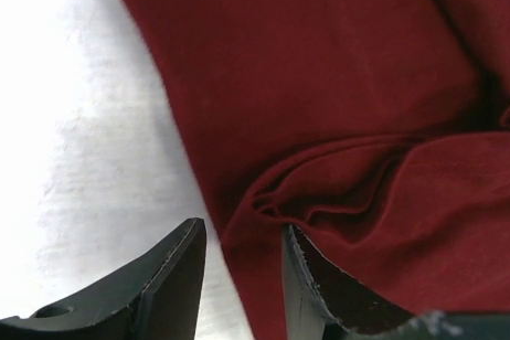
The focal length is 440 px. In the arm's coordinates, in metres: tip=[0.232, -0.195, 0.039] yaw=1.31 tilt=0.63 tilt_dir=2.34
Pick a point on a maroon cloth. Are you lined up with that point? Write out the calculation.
Maroon cloth: at (389, 86)
Spot straight below the gripper: (223, 206)
Error right in the image ≈ 0.071 m
Error up in the image ≈ 0.044 m
Image right, in the arm's axes = (cos(yaw), sin(yaw)) = (cos(1.31), sin(1.31)) = (0.258, 0.966)
Image up, in the arm's axes = (-sin(yaw), cos(yaw)) = (-0.966, 0.258)
Move = error right · image right + error up · image up = 0.071 · (0.258, 0.966) + 0.044 · (-0.966, 0.258) = (-0.024, 0.080) m
Goal = tip + move = (0.232, -0.195) + (-0.024, 0.080) = (0.208, -0.115) m
Length of the move = √((-0.024)² + 0.080²) = 0.084 m
Lined up (within 0.02 m)? 0.084 ≥ 0.02, so no
